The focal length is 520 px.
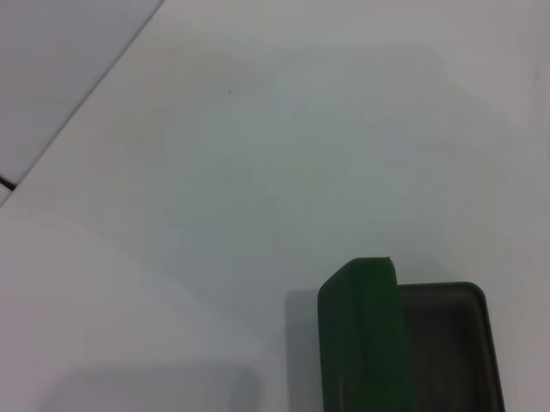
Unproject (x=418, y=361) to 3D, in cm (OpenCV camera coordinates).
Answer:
(7.0, 7.2, 24.7)

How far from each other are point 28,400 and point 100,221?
0.099 meters

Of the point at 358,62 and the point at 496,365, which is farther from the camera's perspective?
the point at 358,62

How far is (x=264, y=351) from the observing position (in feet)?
0.873

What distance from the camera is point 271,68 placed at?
320 millimetres

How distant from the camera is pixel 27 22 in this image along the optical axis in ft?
1.036

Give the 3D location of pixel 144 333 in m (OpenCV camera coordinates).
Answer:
(-0.065, 0.066, 0.276)

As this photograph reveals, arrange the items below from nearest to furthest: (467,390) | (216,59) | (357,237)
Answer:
1. (467,390)
2. (357,237)
3. (216,59)

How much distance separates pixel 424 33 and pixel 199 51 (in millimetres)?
137

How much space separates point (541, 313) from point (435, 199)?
0.247 ft

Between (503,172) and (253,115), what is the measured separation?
14.3 cm

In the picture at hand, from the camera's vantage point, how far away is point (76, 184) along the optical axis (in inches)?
12.17

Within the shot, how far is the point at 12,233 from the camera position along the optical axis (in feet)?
0.995

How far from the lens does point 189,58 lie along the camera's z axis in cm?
32.8

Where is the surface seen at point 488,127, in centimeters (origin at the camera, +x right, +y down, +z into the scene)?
(12.1, -4.5, 29.2)

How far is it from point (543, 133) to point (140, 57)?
24.1 centimetres

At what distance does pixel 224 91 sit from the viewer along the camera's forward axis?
318mm

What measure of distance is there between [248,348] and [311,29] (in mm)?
195

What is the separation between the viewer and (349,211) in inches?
11.23

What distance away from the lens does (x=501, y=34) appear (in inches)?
12.22

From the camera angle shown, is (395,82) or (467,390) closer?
(467,390)

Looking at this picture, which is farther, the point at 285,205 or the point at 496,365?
the point at 285,205

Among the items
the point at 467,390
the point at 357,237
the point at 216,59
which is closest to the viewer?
the point at 467,390
